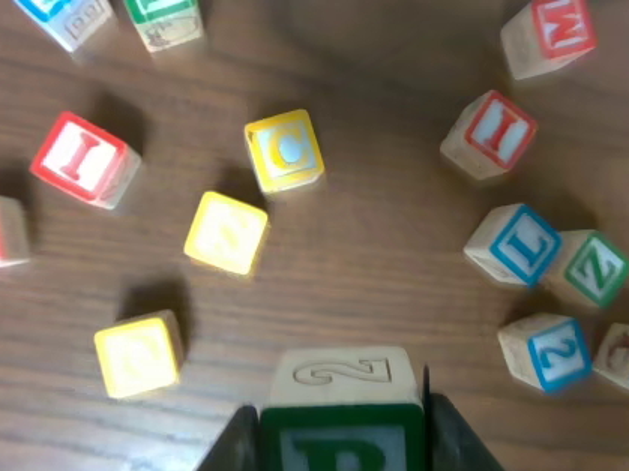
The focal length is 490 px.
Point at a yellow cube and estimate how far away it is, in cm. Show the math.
Position in the image: (279, 135)
Edge pixels: (274, 118), (294, 187)
Size in the image = sqrt((294 - 274)^2 + (187 - 118)^2) = 72 px
Real size ≈ 3.2 cm
Depth = focal length * real size / size in the image = 490 * 3.2 / 72 = 21.8 cm
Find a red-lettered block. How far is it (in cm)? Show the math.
Position in the image: (86, 162)
Edge pixels: (69, 194), (104, 131)
Size in the image = sqrt((104 - 69)^2 + (194 - 131)^2) = 72 px
Real size ≈ 3.1 cm
Depth = focal length * real size / size in the image = 490 * 3.1 / 72 = 21.1 cm
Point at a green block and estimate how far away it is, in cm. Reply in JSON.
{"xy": [343, 450], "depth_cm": 8.6}
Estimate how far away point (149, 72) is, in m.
0.239
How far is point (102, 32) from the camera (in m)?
0.235
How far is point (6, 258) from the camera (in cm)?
20.9
